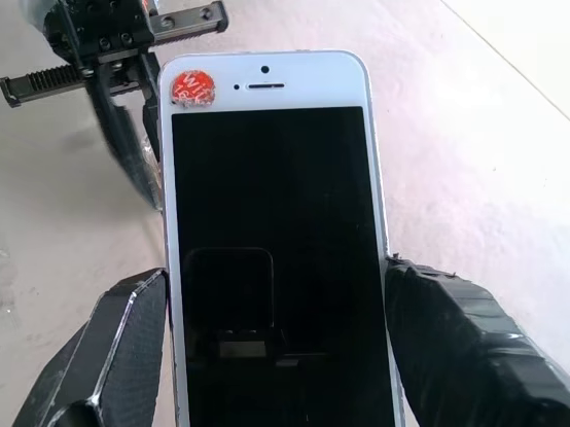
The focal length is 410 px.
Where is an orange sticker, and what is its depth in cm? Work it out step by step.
Location: (190, 87)
Edge pixels: (171, 89), (215, 89)
Span in pixels = 215 - 171 = 44 px
Real span: about 1.2 cm
Distance from the camera = focal length * real span / span in pixels = 410 * 1.2 / 44 = 11.2 cm
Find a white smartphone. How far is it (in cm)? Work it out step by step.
Location: (278, 279)
Edge pixels: (169, 282), (385, 268)
Span in pixels = sqrt((385 - 169)^2 + (282 - 268)^2) = 216 px
Real span: about 5.3 cm
Distance from the camera = focal length * real span / span in pixels = 410 * 5.3 / 216 = 10.1 cm
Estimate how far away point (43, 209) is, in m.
0.220
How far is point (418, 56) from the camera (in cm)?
26.1
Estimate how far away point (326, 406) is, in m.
0.094
